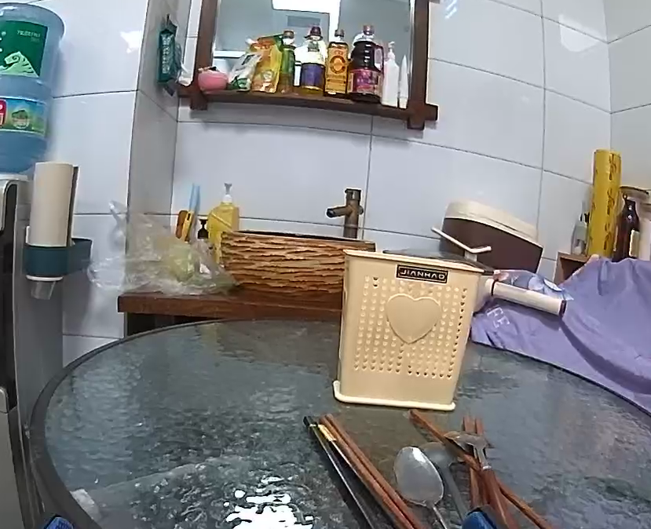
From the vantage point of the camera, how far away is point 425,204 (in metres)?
1.502

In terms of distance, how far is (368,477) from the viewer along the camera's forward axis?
0.324 m

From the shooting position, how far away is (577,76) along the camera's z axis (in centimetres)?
149.6

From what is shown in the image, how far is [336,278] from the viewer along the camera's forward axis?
3.566 feet

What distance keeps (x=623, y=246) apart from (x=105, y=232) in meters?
1.382

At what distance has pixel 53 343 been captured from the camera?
995 mm

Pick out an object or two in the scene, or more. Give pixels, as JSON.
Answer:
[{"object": "round glass table", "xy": [192, 428]}]

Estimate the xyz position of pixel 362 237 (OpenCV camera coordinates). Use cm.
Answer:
(11.4, -8.5, 149.3)

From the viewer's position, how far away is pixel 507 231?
4.180 feet

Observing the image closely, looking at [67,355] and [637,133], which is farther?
[637,133]

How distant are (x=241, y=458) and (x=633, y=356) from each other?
2.997ft

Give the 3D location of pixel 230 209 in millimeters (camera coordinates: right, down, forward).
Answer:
(-272, -164, 1391)

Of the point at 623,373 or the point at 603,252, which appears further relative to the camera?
the point at 603,252

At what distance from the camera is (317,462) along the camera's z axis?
1.156ft

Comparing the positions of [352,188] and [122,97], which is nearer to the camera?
[122,97]

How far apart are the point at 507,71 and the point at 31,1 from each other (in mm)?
1441

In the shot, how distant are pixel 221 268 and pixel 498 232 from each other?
2.422 ft

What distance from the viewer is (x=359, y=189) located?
148.0 centimetres
